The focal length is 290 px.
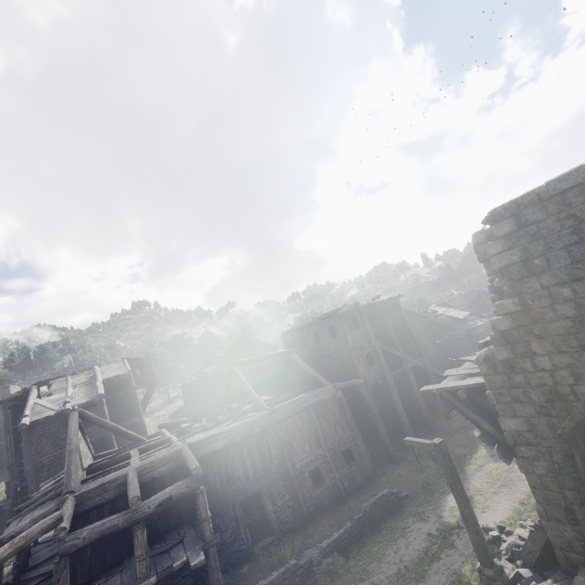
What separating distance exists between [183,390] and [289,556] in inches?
1180

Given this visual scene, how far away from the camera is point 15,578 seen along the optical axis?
41.1 ft

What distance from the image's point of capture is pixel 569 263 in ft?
23.3

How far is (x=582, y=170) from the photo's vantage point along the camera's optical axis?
6656 mm

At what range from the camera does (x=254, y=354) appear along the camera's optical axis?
3675 cm

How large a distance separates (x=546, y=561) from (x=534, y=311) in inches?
320

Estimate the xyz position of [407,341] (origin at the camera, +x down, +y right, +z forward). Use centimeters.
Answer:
(454, 1064, 2714)

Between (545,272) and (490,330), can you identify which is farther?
(490,330)

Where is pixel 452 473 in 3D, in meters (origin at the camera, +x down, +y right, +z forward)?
(5.45, 4.79, 8.78)

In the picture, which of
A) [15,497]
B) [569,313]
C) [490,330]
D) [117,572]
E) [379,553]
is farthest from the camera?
[490,330]

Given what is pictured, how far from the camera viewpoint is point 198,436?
15.7 metres

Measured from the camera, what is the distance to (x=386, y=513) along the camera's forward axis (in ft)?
46.2

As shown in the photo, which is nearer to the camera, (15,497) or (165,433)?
(165,433)

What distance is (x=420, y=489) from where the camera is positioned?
50.0 ft

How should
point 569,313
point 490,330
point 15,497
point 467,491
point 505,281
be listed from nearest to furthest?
1. point 569,313
2. point 505,281
3. point 467,491
4. point 15,497
5. point 490,330

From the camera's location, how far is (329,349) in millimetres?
23031

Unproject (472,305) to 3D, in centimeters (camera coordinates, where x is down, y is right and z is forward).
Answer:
(189, 2566, 4178)

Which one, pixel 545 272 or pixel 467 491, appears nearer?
pixel 545 272

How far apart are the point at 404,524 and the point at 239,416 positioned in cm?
968

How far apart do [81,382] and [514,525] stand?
3078 cm

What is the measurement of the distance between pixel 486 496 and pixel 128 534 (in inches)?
612

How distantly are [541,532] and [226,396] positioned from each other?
1731 centimetres

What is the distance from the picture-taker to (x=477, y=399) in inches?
417
